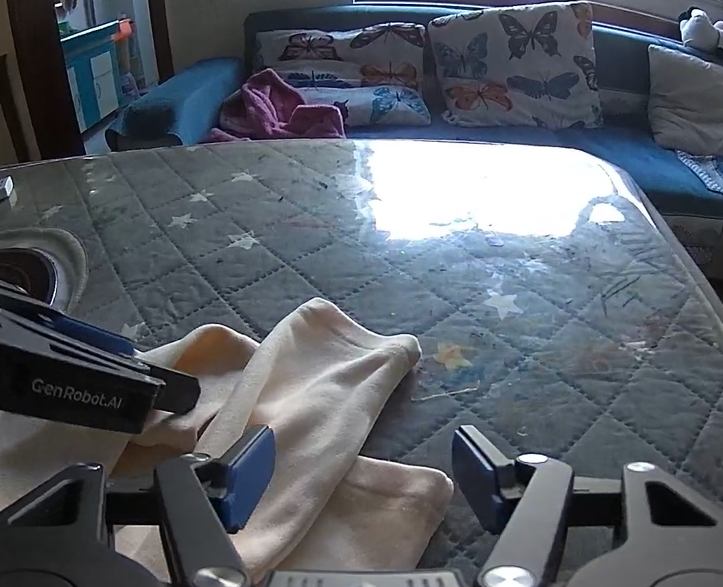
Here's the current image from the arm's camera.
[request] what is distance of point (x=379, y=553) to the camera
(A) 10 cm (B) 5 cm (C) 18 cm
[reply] (C) 18 cm
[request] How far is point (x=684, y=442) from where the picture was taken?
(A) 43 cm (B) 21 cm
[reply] (B) 21 cm
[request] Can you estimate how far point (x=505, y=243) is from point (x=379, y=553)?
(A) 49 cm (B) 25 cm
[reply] (B) 25 cm
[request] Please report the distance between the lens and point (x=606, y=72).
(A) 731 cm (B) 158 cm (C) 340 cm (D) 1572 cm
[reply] (B) 158 cm
